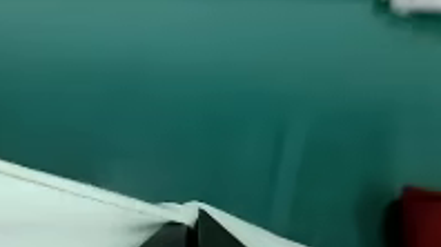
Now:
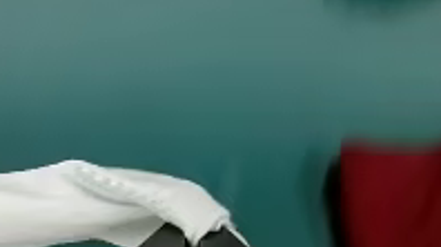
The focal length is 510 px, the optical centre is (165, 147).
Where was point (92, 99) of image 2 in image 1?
[128, 124]
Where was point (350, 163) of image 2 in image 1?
[410, 210]
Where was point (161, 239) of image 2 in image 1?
on the gripper
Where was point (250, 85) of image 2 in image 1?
[301, 108]
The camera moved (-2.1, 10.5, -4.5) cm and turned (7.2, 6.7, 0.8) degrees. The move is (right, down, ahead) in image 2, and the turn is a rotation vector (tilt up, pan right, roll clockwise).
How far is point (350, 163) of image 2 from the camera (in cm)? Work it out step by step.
Same point in image 1: (410, 210)
Lens distortion: small
Corrected for the turn = (410, 210) rotated by (-7.2, -6.7, -0.8) degrees = (346, 269)
Shift in y = 269 − 163 = 106 px
Pixels from centre = 269 − 147 = 122 px
Depth = (focal length × move down − pixels from centre × move ahead) / shift = (510 × 10.5 − 122 × (-4.5)) / 106 = (5355 − (-549)) / 106 = 5904 / 106 = 55.7 cm
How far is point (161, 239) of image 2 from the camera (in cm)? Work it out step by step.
Same point in image 1: it moves with the camera, so can't triangulate
Estimated depth ≈ 14.0 cm
